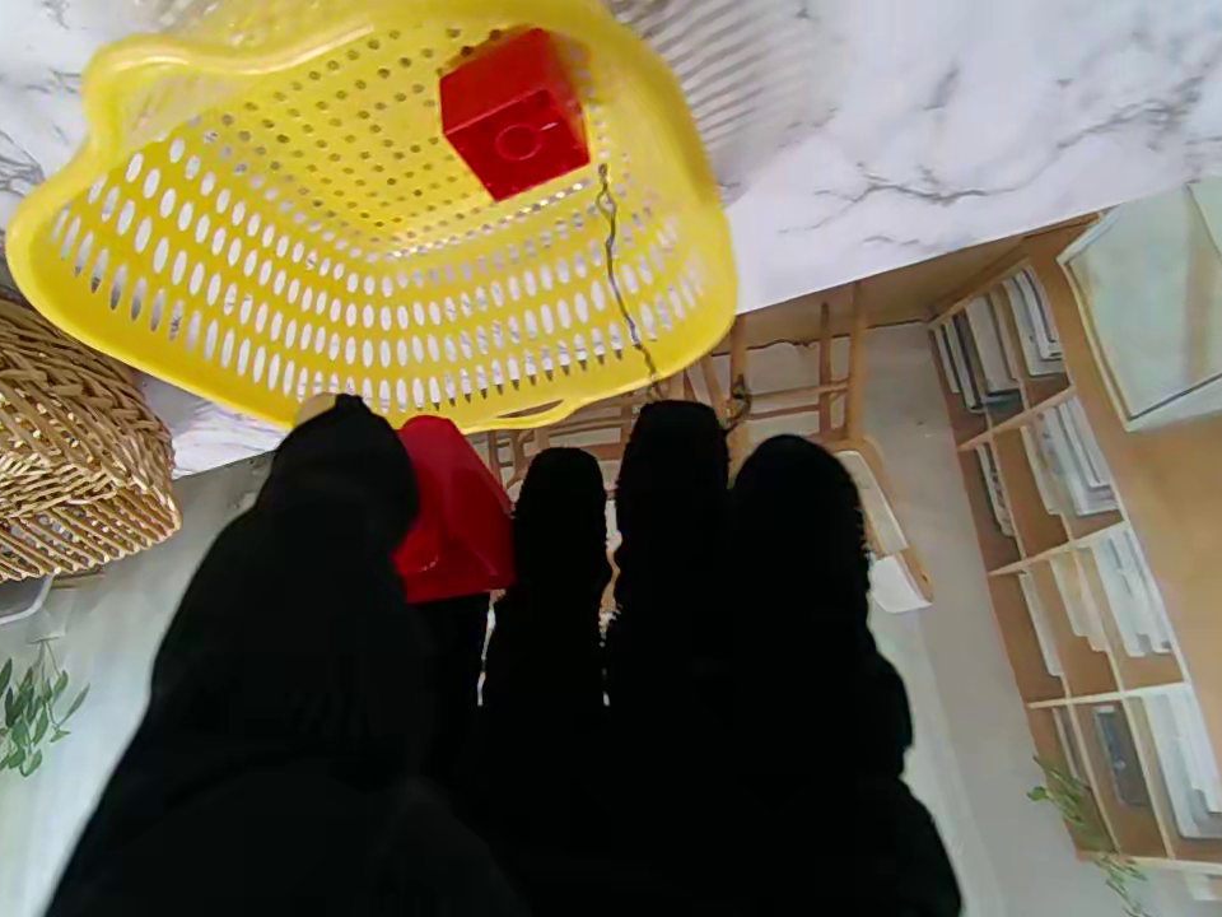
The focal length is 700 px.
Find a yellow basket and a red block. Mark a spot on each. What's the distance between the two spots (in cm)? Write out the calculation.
Yellow basket: at (266, 243), depth ≈ 23.3 cm
Red block: at (509, 103), depth ≈ 17.7 cm
Gap in the image plane ≈ 8.4 cm
Depth gap = 23.3 − 17.7 = 5.6 cm
Total distance = √(gap in the image plane² + depth gap²) = √(8.4² + 5.6²) = 10.1 cm
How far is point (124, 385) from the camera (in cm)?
31.8
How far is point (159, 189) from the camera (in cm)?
19.3
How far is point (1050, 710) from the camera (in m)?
0.55
